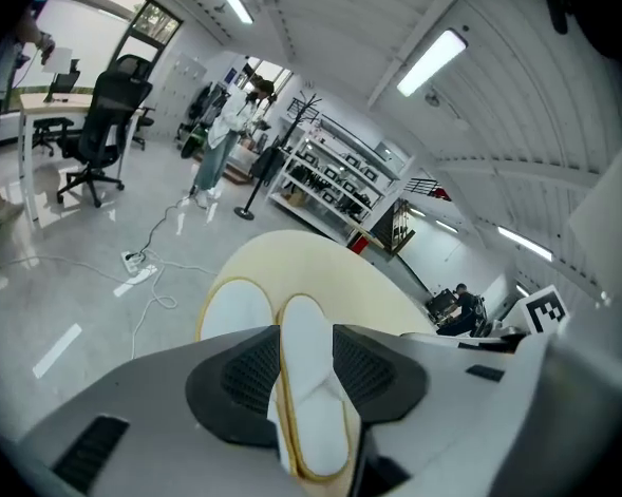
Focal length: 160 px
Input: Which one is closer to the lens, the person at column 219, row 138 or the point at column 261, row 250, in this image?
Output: the point at column 261, row 250
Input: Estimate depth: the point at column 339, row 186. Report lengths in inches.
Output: roughly 116.4 in
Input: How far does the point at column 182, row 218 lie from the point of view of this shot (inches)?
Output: roughly 53.9 in
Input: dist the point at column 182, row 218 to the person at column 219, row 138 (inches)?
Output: roughly 37.1 in
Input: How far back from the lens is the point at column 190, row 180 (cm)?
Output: roughly 199.9 cm
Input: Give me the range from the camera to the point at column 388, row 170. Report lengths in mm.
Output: roughly 2820 mm
